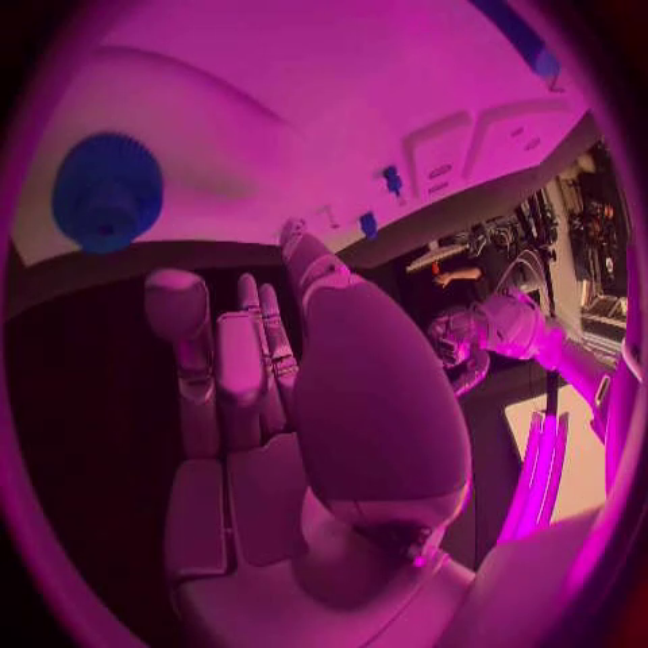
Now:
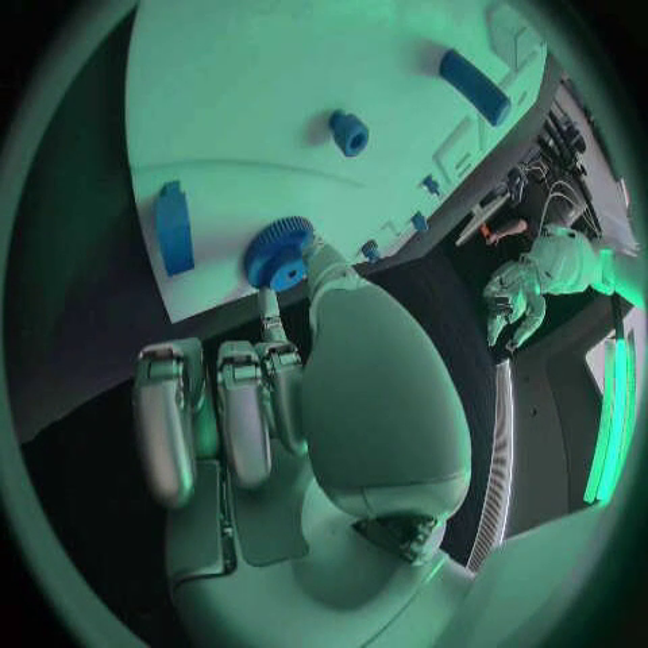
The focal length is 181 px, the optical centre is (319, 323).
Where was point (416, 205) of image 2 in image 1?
[368, 201]
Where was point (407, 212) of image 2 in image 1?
[354, 205]
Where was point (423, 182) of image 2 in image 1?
[383, 173]
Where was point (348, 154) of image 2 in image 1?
moved
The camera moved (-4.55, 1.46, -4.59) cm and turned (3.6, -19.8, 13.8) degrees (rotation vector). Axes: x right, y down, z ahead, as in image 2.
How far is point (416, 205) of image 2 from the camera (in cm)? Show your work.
In image 1: (368, 201)
Lens distortion: too large to triangulate
Estimated depth ≈ 20.9 cm
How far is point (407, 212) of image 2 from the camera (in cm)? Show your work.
In image 1: (354, 205)
Lens distortion: too large to triangulate
Estimated depth ≈ 21.4 cm
